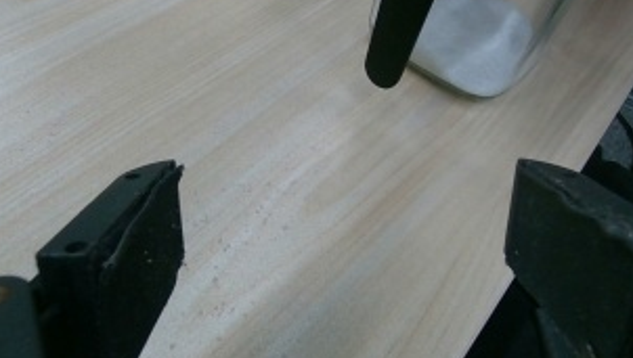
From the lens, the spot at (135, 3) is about 0.21 metres away.
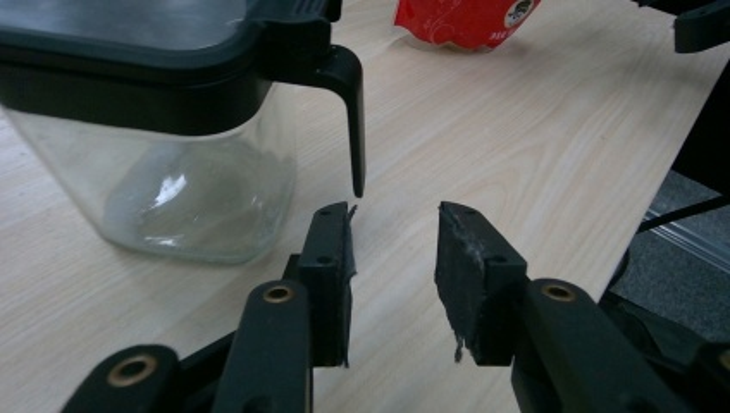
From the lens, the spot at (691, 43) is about 0.26 metres away.
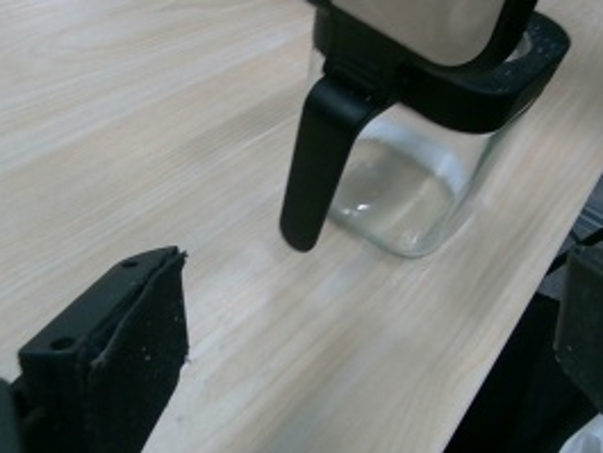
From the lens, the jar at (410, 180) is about 0.18 metres away.
